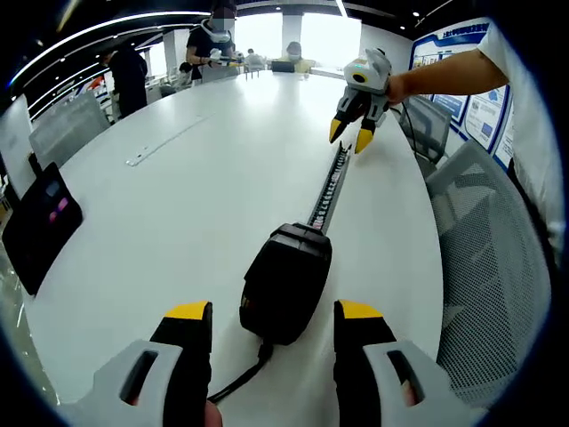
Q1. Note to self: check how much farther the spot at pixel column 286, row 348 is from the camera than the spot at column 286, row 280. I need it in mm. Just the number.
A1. 42

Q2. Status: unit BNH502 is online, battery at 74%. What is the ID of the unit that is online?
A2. The unit that is online is BNH502.

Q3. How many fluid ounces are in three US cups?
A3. Three US cups hold 24 US fluid ounces.

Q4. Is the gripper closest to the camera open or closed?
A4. The nearest gripper is open, with its two yellow-tipped fingers apart on either side of the black object.

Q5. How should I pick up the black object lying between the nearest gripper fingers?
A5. Grip its sides gently, minding the cord.

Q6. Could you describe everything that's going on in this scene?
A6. A black object with a long dark strip and a cord lies on a large white table, between the open fingers of the nearest gripper. A second yellow-tipped gripper, held by someone on the right, is at the far end of the strip. Chairs surround the table, people are in the background, and blue and white posters hang on the wall.

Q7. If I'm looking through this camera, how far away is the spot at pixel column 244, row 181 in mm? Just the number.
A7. 282

